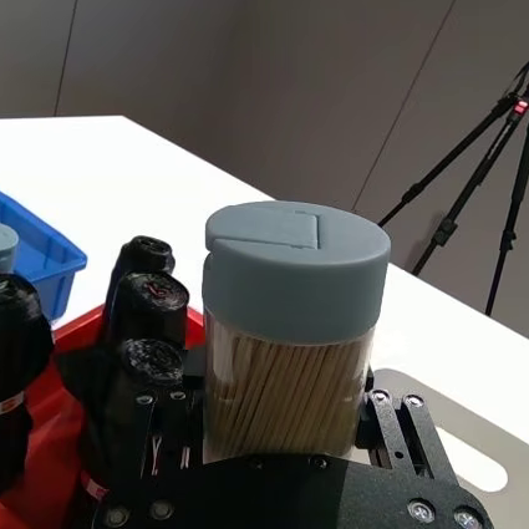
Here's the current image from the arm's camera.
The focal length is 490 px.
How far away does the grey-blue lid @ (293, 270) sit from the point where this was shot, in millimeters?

Roughly 124 millimeters.

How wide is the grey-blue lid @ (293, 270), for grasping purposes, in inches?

Around 2.0 inches, I'd say.

